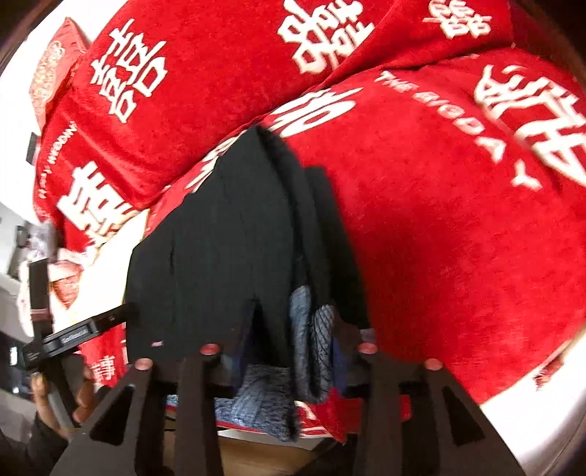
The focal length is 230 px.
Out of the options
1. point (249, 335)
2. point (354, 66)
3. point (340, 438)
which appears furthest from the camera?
point (354, 66)

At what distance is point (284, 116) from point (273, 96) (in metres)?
0.06

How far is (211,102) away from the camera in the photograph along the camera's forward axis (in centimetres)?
36.6

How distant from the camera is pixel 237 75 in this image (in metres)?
0.33

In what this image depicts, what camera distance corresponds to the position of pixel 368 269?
0.15m

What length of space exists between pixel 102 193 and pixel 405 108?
2.686 ft

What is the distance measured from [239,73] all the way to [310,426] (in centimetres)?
53.4

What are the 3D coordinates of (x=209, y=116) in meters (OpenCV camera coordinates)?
(-0.163, -0.280, 0.392)

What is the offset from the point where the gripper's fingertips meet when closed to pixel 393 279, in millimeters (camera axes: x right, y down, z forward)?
(72, -16, 13)

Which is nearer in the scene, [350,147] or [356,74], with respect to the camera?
[350,147]

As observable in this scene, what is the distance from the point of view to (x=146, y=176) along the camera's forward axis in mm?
498

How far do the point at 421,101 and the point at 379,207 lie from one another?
7.79 inches

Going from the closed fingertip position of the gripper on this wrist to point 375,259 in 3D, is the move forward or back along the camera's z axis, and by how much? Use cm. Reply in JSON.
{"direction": "forward", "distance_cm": 2.4}

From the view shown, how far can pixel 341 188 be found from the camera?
19.6 cm

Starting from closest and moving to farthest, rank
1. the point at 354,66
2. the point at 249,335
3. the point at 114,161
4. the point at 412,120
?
the point at 249,335 < the point at 412,120 < the point at 354,66 < the point at 114,161

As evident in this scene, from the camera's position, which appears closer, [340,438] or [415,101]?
[340,438]

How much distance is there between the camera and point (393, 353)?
4.90 inches

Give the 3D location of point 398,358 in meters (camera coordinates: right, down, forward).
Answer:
(0.072, 0.071, 0.122)

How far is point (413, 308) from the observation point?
0.13m

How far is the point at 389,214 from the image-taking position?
0.528ft

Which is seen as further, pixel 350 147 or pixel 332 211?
pixel 350 147

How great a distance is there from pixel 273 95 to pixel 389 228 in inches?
14.86

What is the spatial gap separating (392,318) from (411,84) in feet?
1.17

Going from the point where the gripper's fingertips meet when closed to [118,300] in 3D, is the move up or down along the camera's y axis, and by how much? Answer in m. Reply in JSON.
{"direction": "down", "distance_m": 0.084}

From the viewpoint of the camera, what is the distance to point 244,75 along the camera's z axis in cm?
32.9

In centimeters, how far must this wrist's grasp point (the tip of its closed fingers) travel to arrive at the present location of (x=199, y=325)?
7.5

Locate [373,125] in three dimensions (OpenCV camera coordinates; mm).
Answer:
(101, -147, 222)
